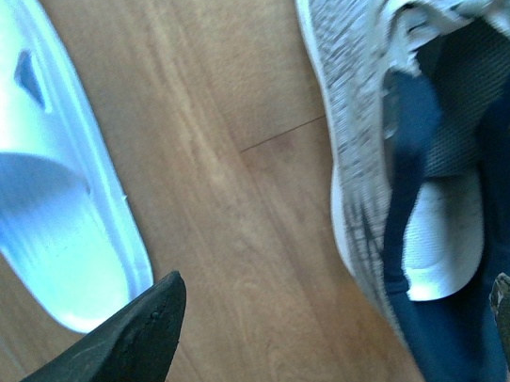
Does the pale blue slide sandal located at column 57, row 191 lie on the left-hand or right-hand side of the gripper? Left, no doubt.
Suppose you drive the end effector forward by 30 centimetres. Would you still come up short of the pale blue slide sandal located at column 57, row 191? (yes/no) No.
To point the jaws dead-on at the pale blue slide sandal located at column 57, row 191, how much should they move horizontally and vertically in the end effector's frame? It's 15.6 centimetres left and 3.6 centimetres down.
